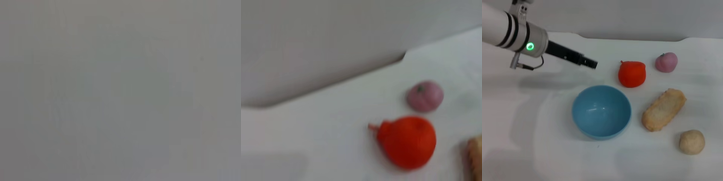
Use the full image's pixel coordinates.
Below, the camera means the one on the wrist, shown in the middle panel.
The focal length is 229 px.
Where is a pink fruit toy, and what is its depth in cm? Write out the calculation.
Pixel: (425, 96)
Endpoints: (411, 107), (440, 86)
Size in the image = sqrt((440 - 411)^2 + (107 - 86)^2) = 36 px
True size: about 6.5 cm
Depth = focal length * true size / size in the image = 229 * 6.5 / 36 = 41.3 cm
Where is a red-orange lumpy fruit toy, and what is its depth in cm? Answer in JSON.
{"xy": [408, 141], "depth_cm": 32.4}
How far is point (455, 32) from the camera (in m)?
0.64
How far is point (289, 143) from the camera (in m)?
0.34
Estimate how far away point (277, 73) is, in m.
0.35
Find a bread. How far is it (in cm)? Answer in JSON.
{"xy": [476, 156], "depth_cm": 38.2}
